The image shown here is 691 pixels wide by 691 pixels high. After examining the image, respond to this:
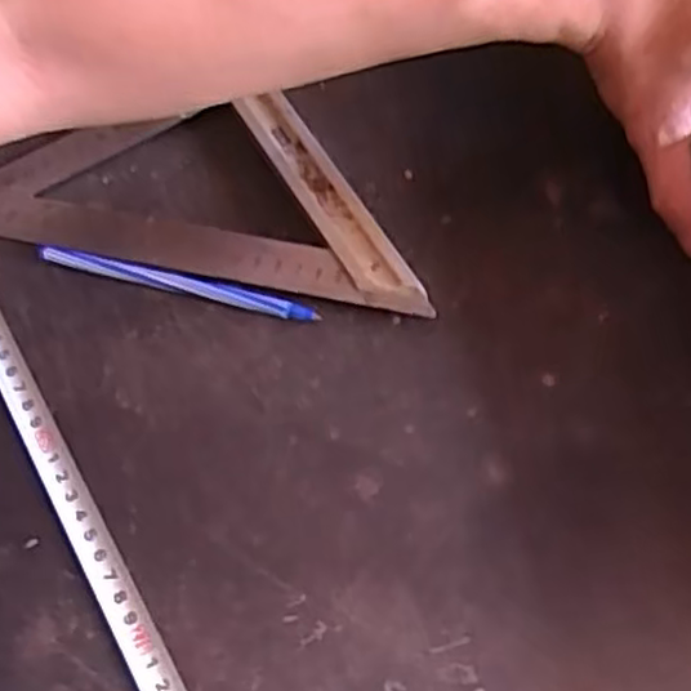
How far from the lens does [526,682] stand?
1.074 ft

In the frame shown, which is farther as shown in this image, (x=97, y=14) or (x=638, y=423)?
(x=638, y=423)

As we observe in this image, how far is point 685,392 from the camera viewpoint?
376mm

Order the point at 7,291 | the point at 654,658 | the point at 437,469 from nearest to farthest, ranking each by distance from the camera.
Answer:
the point at 654,658
the point at 437,469
the point at 7,291

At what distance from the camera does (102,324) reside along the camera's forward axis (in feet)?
1.361

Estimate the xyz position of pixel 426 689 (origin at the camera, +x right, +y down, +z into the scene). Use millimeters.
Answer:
(30, 129, 330)

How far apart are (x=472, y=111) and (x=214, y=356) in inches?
7.14

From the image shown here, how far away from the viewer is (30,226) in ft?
1.451

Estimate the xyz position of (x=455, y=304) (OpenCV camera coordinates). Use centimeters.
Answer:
(5.0, -1.8, 40.5)

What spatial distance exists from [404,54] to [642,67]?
0.329ft

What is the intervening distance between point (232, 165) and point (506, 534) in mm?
224

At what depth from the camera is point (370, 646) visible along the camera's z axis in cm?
33.8

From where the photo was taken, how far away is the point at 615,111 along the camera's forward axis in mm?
392

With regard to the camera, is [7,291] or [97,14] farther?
[7,291]

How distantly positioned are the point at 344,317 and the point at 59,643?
18.2cm

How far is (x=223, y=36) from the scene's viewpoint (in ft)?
1.131

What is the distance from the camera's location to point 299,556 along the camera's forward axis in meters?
0.356

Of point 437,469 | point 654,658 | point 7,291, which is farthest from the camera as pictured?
point 7,291

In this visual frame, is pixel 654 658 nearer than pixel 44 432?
Yes

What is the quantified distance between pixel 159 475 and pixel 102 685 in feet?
0.278

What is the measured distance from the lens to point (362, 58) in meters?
0.383

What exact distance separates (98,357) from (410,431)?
146 millimetres

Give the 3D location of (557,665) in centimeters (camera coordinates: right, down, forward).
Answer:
(8.0, 12.0, 32.9)
